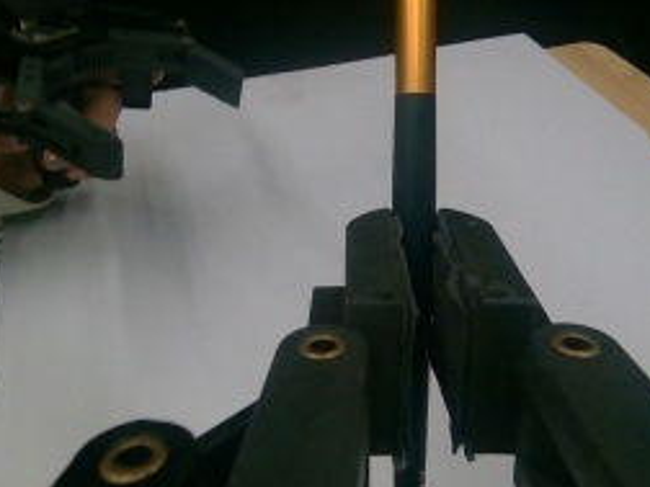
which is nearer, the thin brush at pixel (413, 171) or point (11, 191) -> The thin brush at pixel (413, 171), it seems.
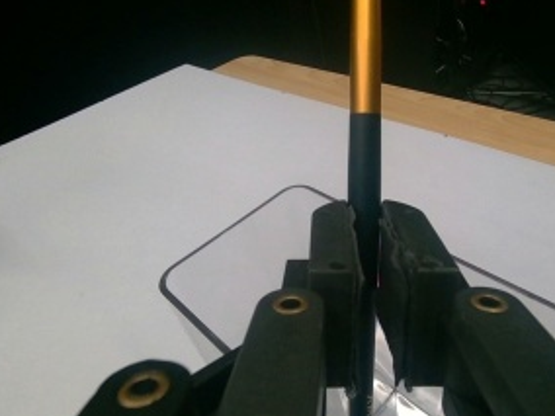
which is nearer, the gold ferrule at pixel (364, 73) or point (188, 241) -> The gold ferrule at pixel (364, 73), it seems.
